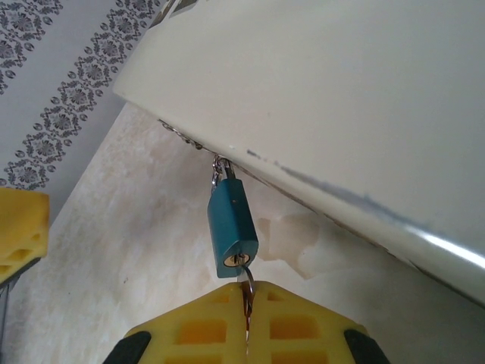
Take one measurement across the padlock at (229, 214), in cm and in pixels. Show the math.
Actual size: about 1.4 cm
Opposite edges: (208, 218), (250, 212)
Size in the image = sqrt((250 - 208)^2 + (218 - 212)^2) = 42 px
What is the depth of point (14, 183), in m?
0.554
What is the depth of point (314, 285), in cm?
12.2
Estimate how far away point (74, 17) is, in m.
0.568
